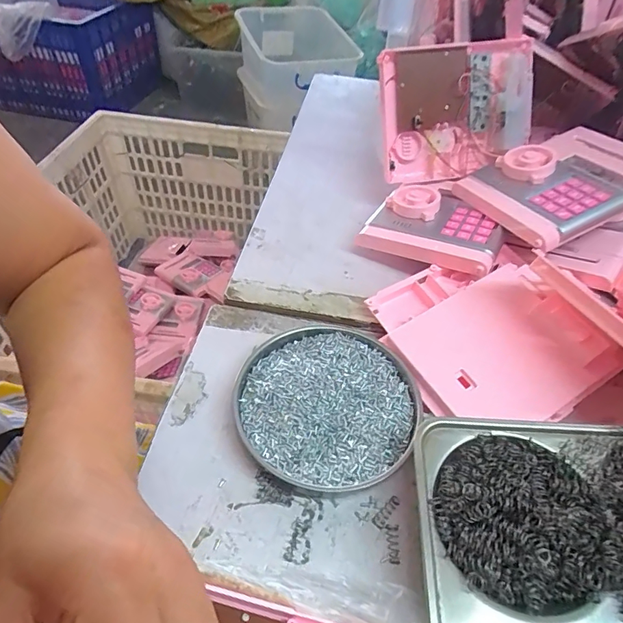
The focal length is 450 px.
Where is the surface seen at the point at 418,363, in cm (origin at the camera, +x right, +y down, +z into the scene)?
(8.5, 4.1, 35.6)

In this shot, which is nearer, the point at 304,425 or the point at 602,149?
the point at 304,425

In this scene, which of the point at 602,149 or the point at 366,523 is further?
the point at 602,149

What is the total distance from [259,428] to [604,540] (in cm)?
21.2

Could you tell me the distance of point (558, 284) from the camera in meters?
0.32

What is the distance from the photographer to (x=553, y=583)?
0.777ft

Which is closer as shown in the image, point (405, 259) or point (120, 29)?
point (405, 259)

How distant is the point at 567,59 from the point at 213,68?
1838 millimetres

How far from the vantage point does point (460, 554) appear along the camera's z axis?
247mm

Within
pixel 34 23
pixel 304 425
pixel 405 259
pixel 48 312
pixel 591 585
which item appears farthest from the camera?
pixel 34 23

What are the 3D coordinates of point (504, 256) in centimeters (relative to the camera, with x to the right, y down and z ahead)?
(19.1, -5.5, 44.6)

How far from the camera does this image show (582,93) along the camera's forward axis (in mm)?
533

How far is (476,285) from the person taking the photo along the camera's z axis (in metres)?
0.39

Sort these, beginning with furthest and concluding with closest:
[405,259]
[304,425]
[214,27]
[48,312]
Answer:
[214,27] > [405,259] > [304,425] > [48,312]

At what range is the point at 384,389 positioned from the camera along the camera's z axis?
348 millimetres

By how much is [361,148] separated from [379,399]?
43.3 centimetres

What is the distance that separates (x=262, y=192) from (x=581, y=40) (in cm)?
92.8

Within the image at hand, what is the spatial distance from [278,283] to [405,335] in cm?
13.4

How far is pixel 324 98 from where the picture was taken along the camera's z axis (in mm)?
764

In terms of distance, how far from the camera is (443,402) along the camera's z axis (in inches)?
13.49

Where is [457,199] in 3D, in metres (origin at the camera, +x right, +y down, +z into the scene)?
(0.152, -0.117, 0.470)

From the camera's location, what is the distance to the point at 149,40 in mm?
2172

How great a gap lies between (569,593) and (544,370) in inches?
6.16
